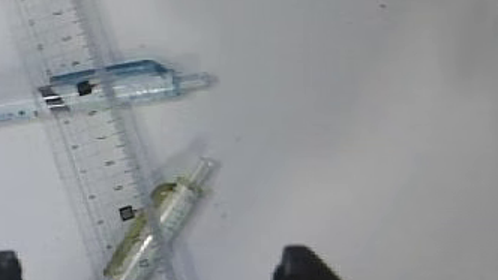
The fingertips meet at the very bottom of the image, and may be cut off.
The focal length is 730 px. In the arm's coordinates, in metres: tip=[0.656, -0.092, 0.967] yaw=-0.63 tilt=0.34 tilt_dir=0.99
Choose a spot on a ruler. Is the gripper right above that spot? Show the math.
Ruler: pixel (96, 137)
Going straight down, the gripper lands at: (143, 140)
Offset right in the picture ≈ -0.018 m
Offset up in the picture ≈ 0.001 m
Picture right, in the arm's axes = (cos(yaw), sin(yaw)) = (cos(-0.63), sin(-0.63)) = (0.808, -0.589)
Picture up, in the arm's axes = (-sin(yaw), cos(yaw)) = (0.589, 0.808)
Move = offset right × picture right + offset up × picture up = -0.018 × (0.808, -0.589) + 0.001 × (0.589, 0.808) = (-0.014, 0.011) m
Target = tip + move = (0.656, -0.092) + (-0.014, 0.011) = (0.642, -0.081) m
Length of the move = √((-0.014)² + 0.011²) = 0.018 m
Lined up (within 0.02 m)? 0.018 < 0.02, so yes
